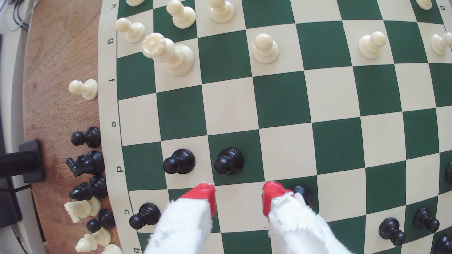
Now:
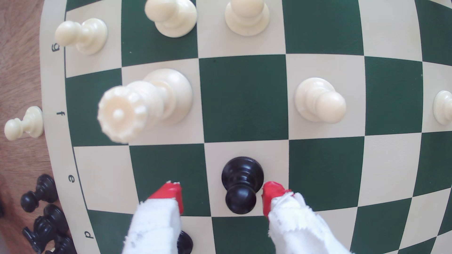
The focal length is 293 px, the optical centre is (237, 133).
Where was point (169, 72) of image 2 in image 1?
[181, 45]
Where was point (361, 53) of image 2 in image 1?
[293, 22]
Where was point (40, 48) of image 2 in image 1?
[98, 43]
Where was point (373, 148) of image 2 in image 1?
[313, 79]
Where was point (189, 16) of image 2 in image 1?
[191, 15]
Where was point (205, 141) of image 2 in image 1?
[203, 84]
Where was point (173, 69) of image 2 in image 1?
[183, 44]
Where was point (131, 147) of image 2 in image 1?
[157, 94]
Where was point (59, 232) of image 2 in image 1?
[95, 171]
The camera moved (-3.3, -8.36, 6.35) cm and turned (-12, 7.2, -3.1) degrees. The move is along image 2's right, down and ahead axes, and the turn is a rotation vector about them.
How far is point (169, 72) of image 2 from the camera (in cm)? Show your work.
Match in image 1: (181, 45)
Lens distortion: too large to triangulate
Depth by eye: about 11.8 cm
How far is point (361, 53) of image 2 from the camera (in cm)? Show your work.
Match in image 1: (293, 22)
Lens distortion: too large to triangulate
Depth by eye: about 11.6 cm
